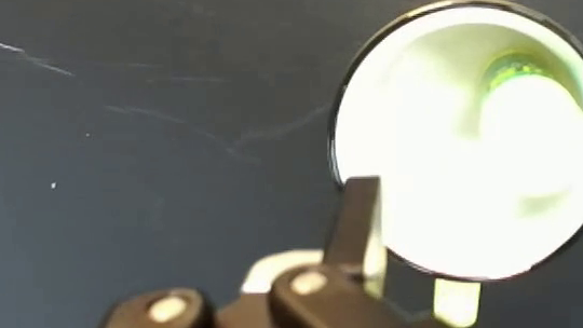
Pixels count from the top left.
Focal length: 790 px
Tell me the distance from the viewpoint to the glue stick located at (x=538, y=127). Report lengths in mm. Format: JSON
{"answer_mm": 230}
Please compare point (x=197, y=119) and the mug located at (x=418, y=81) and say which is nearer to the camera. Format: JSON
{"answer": "mug located at (x=418, y=81)"}
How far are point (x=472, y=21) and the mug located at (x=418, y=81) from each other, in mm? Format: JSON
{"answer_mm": 44}
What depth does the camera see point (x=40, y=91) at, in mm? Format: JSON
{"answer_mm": 386}
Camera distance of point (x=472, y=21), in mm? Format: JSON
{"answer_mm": 255}
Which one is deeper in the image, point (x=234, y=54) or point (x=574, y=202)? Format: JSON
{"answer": "point (x=234, y=54)"}
